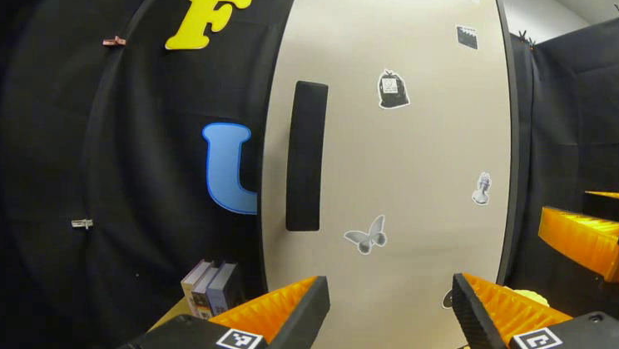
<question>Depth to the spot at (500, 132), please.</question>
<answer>Approximately 0.307 m</answer>
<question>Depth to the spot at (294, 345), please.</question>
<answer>Approximately 0.096 m</answer>
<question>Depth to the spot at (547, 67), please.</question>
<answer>Approximately 0.809 m</answer>
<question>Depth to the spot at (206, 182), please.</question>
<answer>Approximately 0.801 m</answer>
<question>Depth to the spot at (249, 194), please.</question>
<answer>Approximately 0.806 m</answer>
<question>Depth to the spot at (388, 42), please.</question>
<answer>Approximately 0.312 m</answer>
